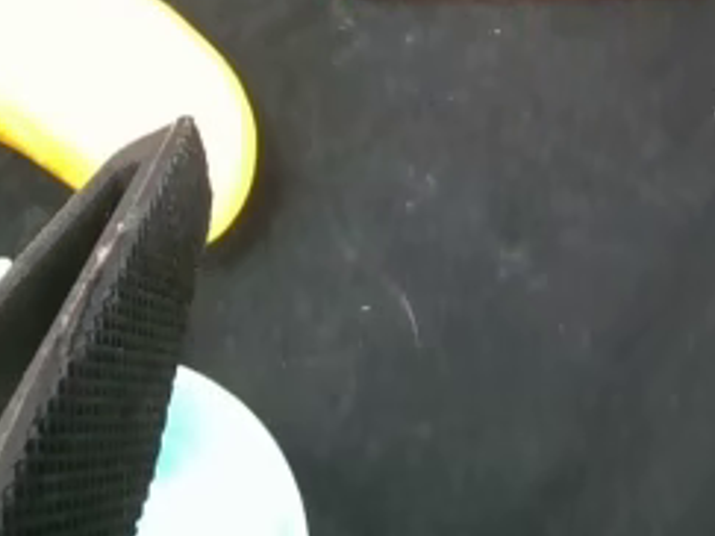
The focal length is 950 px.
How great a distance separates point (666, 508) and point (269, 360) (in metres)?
0.14

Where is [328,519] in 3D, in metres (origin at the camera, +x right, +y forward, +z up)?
(-0.007, 0.287, -0.072)

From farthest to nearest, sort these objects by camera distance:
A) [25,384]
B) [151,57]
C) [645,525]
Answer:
[645,525] > [151,57] > [25,384]

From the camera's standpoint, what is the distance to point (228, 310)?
0.29 metres

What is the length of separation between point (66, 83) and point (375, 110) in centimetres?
10.5

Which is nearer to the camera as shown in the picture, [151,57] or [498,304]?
[151,57]

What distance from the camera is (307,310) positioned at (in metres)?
0.30

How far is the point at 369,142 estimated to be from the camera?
1.046 ft

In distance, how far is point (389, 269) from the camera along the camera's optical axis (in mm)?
311

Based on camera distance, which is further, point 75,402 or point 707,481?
point 707,481

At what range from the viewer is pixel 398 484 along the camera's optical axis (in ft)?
0.97

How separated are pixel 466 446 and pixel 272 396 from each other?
63 mm

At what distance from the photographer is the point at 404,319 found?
12.12 inches

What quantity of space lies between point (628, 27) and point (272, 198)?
0.16 meters

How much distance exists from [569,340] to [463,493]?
0.06 meters

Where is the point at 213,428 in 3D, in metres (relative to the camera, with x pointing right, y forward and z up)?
(-0.029, 0.207, -0.033)

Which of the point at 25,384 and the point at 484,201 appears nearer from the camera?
the point at 25,384

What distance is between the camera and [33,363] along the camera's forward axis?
3.47 inches

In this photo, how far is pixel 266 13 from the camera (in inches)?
12.57

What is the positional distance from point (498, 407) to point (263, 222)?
0.314 feet

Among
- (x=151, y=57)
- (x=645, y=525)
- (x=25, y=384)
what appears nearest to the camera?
(x=25, y=384)

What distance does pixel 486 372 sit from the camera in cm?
31.2

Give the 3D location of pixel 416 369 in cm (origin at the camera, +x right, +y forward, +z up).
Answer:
(2.0, 30.5, -3.1)
